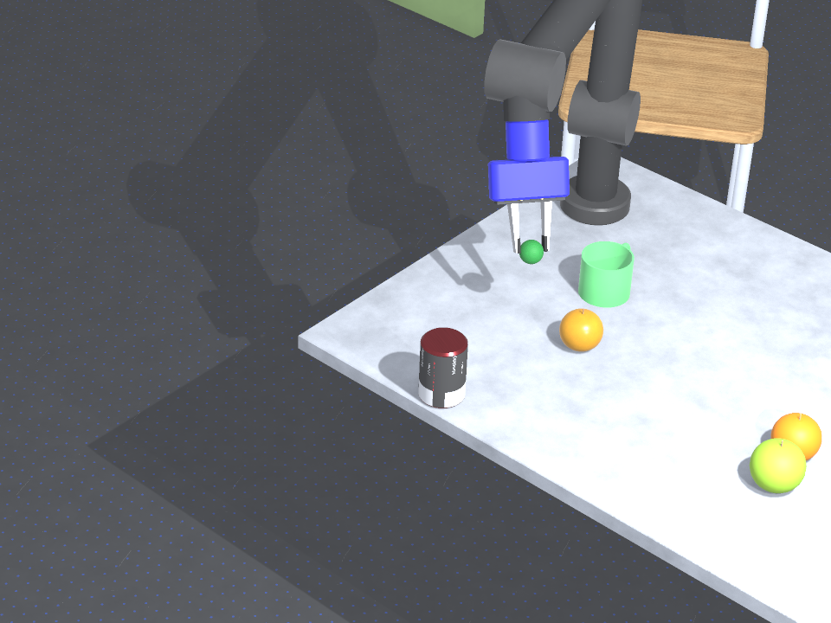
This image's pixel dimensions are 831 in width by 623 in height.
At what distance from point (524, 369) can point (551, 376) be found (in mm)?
48

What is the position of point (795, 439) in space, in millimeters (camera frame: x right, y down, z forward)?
(573, 192, 2967)

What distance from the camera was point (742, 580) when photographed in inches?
110.25

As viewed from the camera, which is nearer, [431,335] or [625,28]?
[431,335]

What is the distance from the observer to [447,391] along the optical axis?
10.063ft

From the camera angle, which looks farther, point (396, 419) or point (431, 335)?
point (396, 419)

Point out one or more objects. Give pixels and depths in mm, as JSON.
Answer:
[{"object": "ball", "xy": [531, 252], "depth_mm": 3153}, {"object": "mug", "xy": [606, 273], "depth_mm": 3281}]

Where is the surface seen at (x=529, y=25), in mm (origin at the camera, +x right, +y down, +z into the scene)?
(318, -800, 5507)

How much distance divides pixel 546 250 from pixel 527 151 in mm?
168

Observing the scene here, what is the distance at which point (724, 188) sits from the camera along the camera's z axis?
4.855 metres

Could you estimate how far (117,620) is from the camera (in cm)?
360.4

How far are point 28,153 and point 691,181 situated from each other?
5.393 ft

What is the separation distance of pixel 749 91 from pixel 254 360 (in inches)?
48.53

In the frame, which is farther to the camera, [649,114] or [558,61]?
[649,114]

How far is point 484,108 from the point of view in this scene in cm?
513.1

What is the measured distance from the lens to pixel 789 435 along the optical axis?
9.746ft

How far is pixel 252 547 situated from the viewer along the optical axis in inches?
148.51

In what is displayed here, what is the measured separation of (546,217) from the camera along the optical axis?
315.8 centimetres
